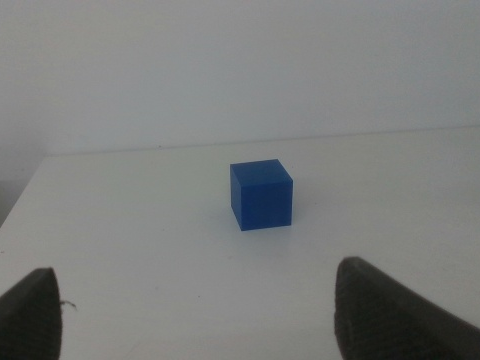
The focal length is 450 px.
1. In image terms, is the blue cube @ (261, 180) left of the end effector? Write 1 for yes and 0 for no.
0
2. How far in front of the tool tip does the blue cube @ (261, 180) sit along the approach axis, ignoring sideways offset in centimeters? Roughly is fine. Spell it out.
twenty-nine centimetres
